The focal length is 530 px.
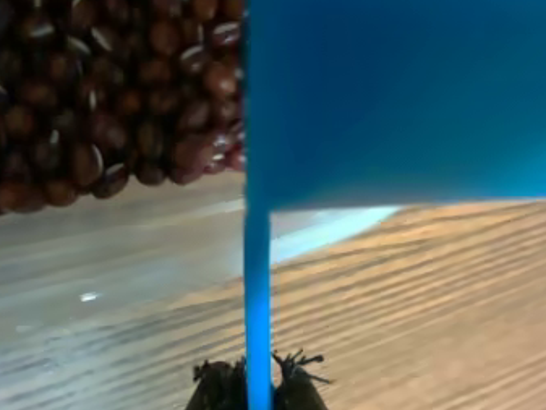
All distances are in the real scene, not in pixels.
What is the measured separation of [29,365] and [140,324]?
0.03m

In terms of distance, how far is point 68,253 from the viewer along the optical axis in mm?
149

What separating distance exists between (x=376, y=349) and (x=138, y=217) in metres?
0.12

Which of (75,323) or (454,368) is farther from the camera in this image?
(454,368)

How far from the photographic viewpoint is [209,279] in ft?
0.57

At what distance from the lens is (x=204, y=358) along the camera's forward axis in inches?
7.23

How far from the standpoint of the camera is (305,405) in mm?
75

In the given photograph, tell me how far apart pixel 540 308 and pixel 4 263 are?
0.852ft

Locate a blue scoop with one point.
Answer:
(490, 57)

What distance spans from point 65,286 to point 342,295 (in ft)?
0.34

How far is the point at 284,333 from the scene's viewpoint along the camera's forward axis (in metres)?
0.20

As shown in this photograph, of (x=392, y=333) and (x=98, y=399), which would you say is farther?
(x=392, y=333)

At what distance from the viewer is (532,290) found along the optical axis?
0.27m

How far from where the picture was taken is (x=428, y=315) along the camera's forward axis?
0.773ft

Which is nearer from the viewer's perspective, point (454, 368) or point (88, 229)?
point (88, 229)

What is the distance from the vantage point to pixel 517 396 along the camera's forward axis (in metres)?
0.30

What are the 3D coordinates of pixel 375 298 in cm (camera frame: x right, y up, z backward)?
(4.2, -3.8, -21.6)

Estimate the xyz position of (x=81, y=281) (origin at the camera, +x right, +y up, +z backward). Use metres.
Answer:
(-0.056, -0.022, -0.154)
